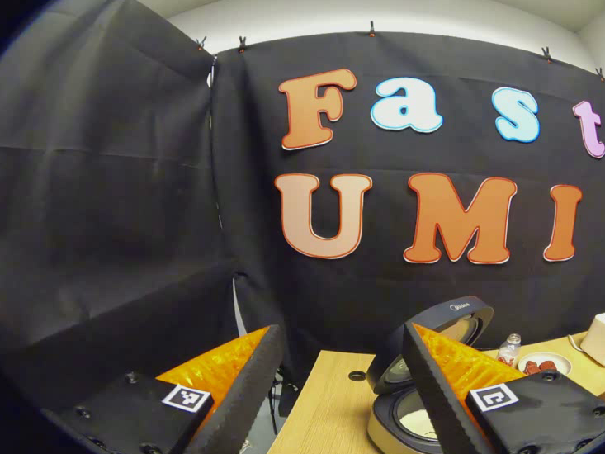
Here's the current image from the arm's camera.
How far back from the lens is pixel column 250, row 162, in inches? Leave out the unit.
36.6
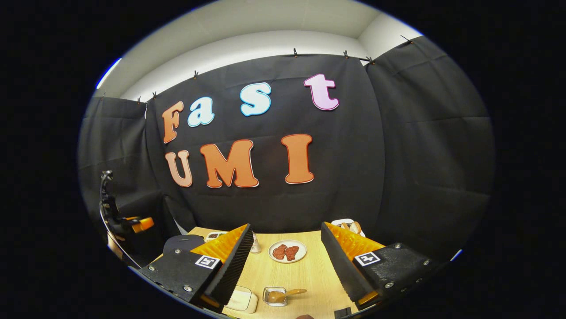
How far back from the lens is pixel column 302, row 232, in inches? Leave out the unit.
31.0
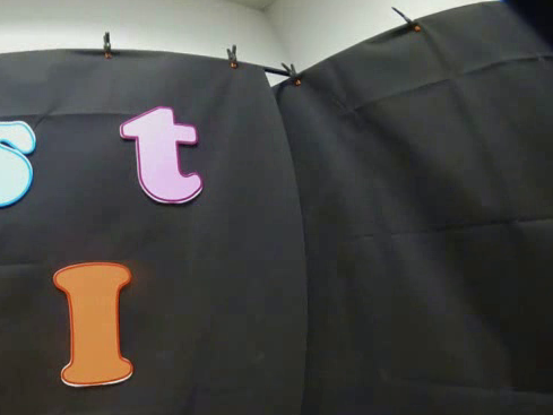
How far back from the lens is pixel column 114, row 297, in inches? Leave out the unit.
26.5
